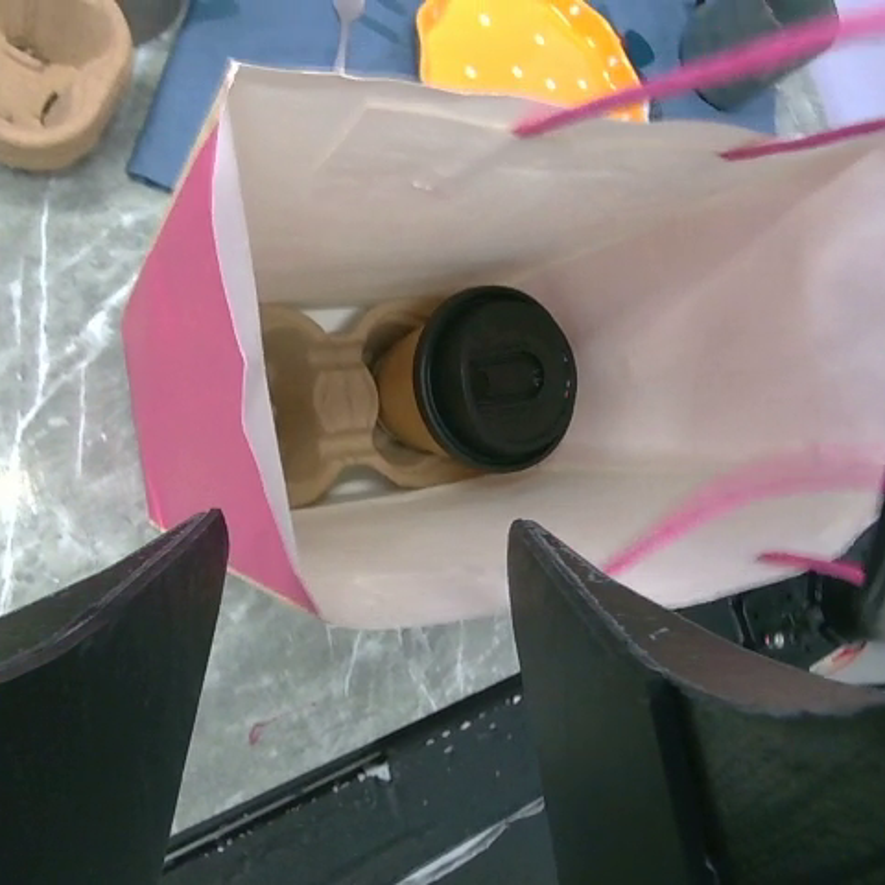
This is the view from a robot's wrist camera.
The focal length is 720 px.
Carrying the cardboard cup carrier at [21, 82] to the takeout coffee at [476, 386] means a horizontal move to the right in the frame.
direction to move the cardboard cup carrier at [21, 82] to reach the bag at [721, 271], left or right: right
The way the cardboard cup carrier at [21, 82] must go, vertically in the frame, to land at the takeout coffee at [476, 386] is down.
